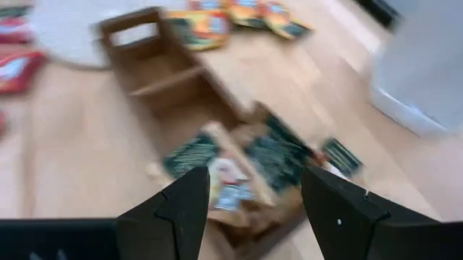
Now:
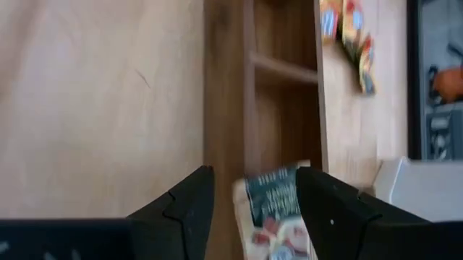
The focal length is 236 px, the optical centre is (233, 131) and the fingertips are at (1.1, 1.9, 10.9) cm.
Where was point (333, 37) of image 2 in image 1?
[230, 29]
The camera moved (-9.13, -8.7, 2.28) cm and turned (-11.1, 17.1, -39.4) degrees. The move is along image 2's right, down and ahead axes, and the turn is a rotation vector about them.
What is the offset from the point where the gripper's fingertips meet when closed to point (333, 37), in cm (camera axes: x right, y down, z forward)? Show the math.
In image 1: (230, 29)
Lens distortion: small
Without the rotation = (230, 29) rotated by (11.1, -17.1, 39.4) degrees = (250, -28)
Disparity in x = 250 - 333 = -83 px
Pixels from centre = 250 - 233 = 17 px
Depth = (focal length * move right - pixels from centre * move ahead) / disparity = (236 * (-9.13) - 17 * 2.28) / (-83) = (-2154.68 - 38.76) / (-83) = -2193.44 / (-83) = 26.4 cm
Right of the camera ≈ 11.4 cm
Down from the camera ≈ -10.6 cm
Offset = (right, down, depth) - fingertips = (11.4, -10.6, 26.4) - (1.1, 1.9, 10.9) = (10.3, -12.5, 15.5) cm
Between the fingers? no
